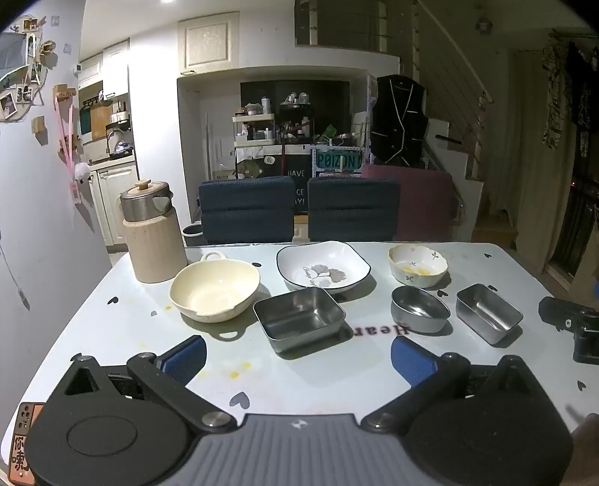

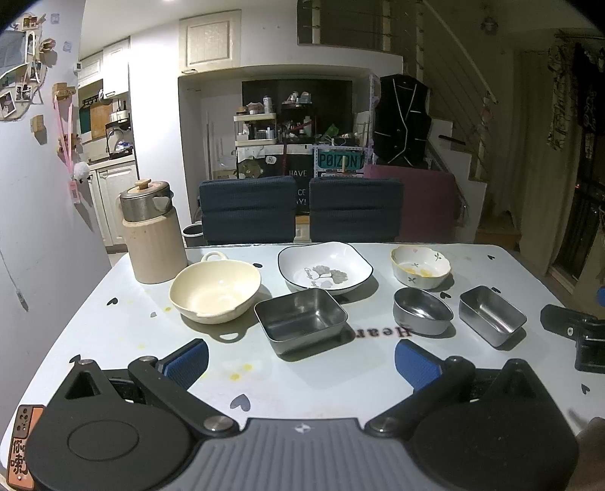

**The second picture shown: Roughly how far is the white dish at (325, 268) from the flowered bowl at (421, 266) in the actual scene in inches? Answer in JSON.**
{"estimate_in": 9.8}

